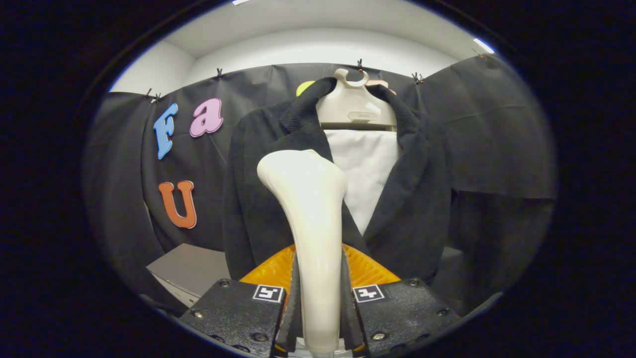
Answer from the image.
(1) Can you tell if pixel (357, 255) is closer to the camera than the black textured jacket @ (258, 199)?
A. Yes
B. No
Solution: A
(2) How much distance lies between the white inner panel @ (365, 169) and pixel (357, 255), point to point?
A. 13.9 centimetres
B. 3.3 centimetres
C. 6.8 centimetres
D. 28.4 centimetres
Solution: A
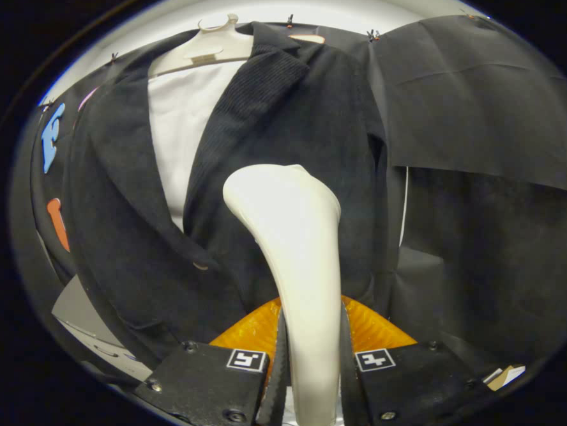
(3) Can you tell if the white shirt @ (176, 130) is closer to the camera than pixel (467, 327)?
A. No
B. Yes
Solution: B
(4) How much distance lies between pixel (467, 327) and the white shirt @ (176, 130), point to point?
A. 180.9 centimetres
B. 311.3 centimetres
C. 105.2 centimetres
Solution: C
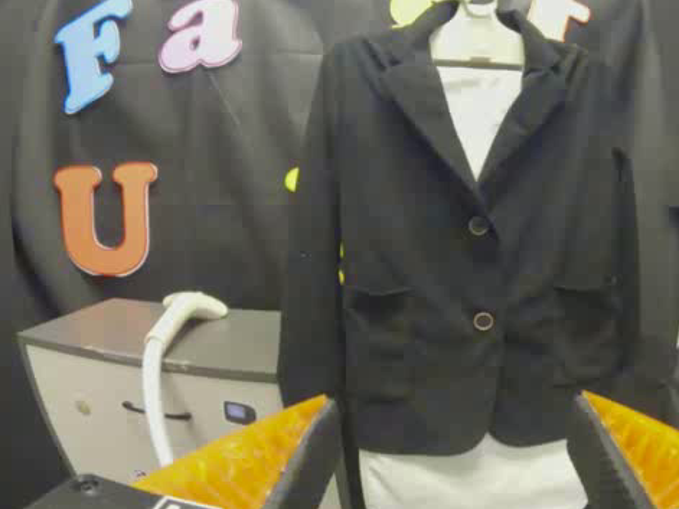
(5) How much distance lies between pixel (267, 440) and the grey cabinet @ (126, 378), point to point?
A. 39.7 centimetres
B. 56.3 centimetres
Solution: B
